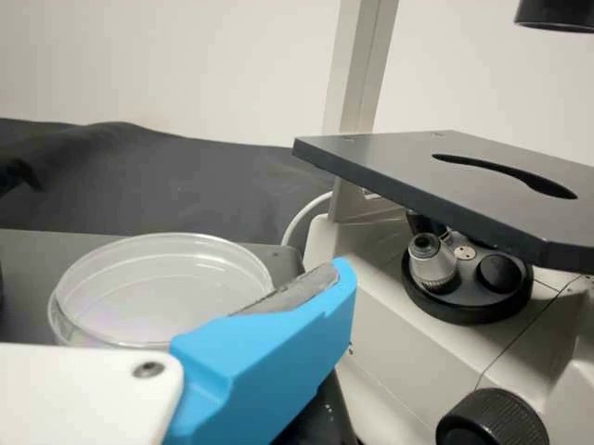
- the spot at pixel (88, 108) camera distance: 105 cm
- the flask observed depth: flask not visible
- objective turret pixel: (464, 279)
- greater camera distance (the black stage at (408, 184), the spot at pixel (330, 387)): the black stage at (408, 184)
